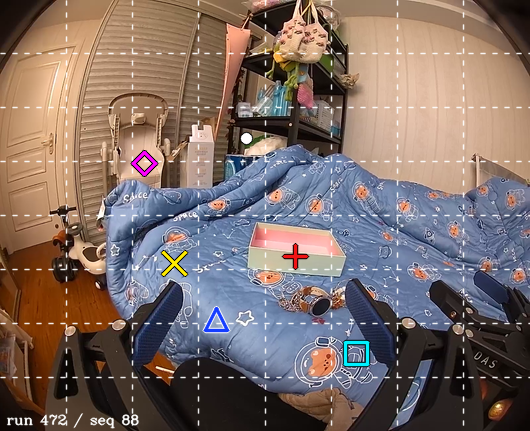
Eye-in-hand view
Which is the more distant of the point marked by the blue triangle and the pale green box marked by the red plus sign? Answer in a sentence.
Looking at the point marked by the blue triangle and the pale green box marked by the red plus sign, the one further back is the pale green box marked by the red plus sign.
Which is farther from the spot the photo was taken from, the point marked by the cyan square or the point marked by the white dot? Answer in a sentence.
When the point marked by the cyan square and the point marked by the white dot are compared by camera distance, the farther is the point marked by the white dot.
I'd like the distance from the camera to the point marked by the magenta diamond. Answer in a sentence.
The photo places the point marked by the magenta diamond at a depth of 50.9 inches.
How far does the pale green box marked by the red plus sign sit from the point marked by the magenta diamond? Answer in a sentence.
The real-world distance between the point marked by the magenta diamond and the pale green box marked by the red plus sign is approximately 55.7 inches.
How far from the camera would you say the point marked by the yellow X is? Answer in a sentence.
Measured from the camera, the point marked by the yellow X is 14.6 inches away.
